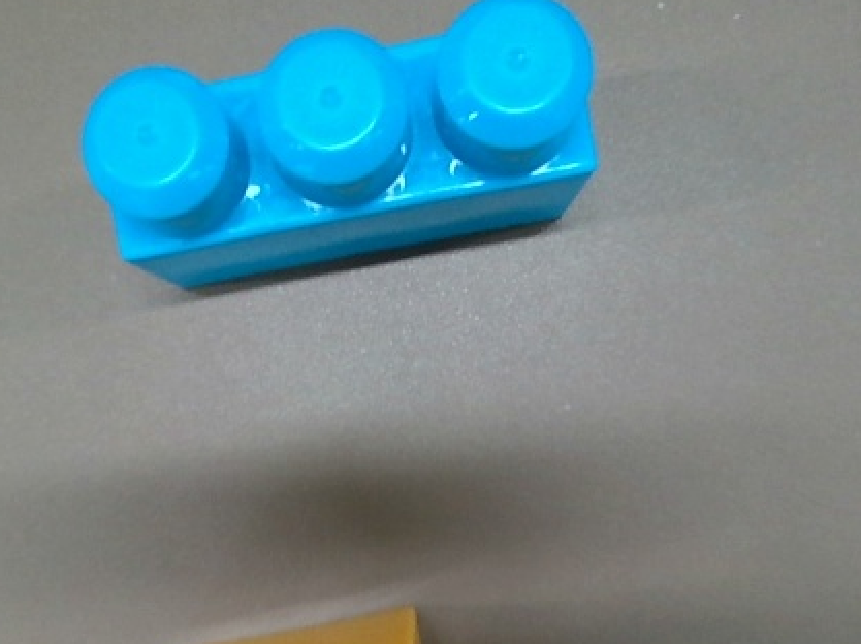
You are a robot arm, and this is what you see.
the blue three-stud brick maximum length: 8.6 cm
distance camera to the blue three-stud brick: 13.7 cm
